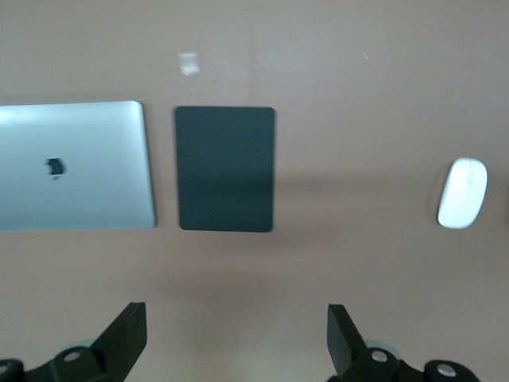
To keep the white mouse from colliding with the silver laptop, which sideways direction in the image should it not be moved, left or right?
left

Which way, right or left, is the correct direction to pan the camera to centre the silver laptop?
left

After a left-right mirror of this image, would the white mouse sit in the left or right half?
left

